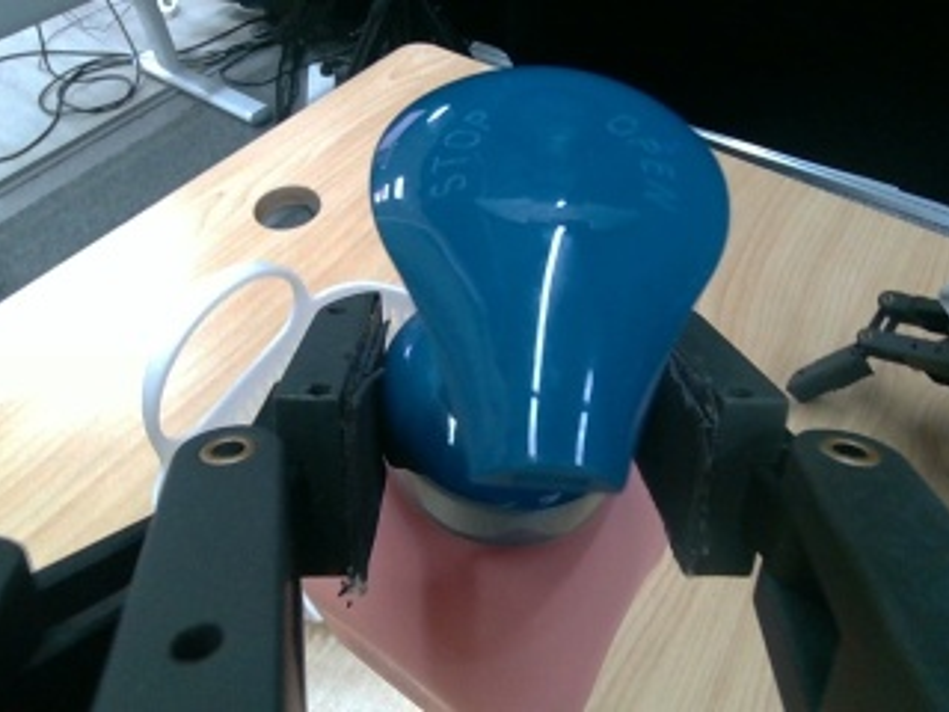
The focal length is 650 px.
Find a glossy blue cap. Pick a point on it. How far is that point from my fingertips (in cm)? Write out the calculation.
Where the fingertips would meet: at (520, 367), depth ≈ 11.2 cm
Glossy blue cap: at (553, 203), depth ≈ 7.4 cm
Forward = object depth - fingertip depth = 7.4 - 11.2 = -3.8 cm
Right of the fingertips ≈ 0.0 cm
Down from the fingertips ≈ -1.9 cm
Distance = √(forward² + right² + down²) = √((-3.8)² + 0.0² + (-1.9)²) = 4.2 cm
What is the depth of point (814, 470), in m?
0.071
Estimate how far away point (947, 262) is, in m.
0.431
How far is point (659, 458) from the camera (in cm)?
9.6
